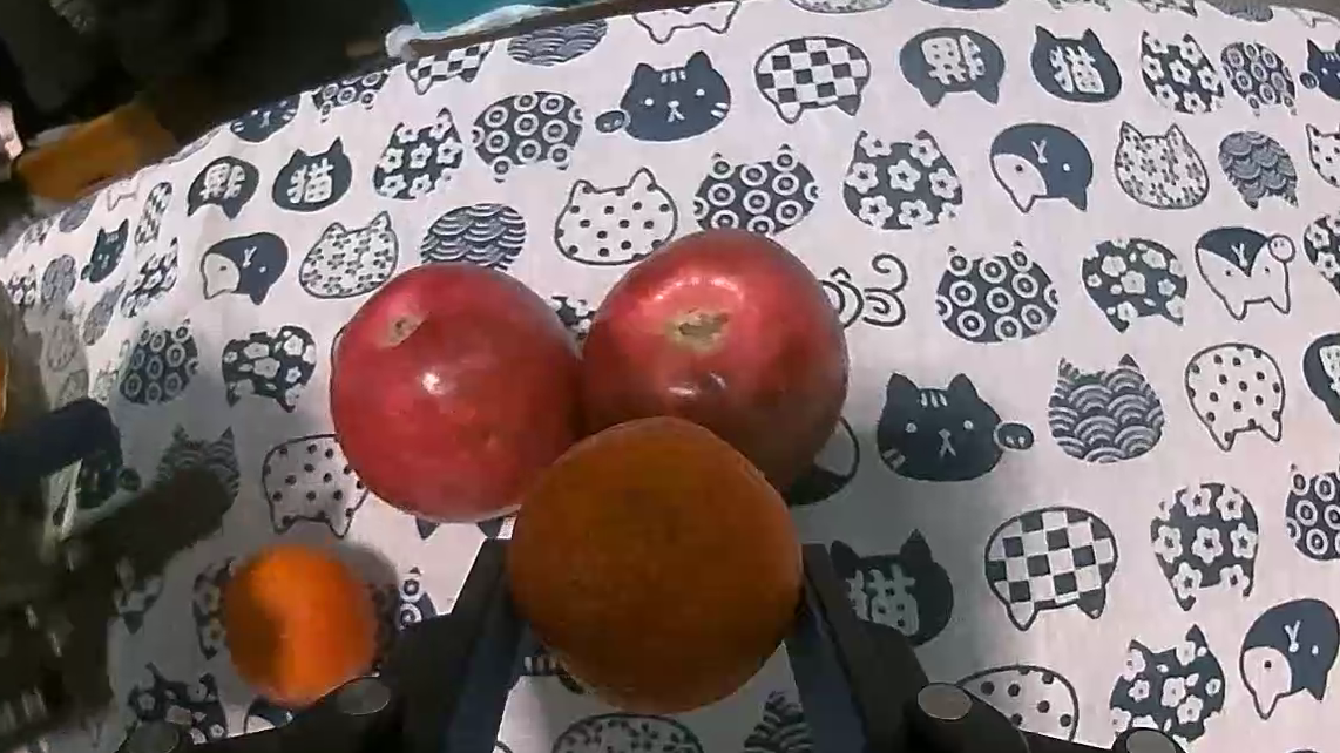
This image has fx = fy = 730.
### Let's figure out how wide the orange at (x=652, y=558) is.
1.6 in

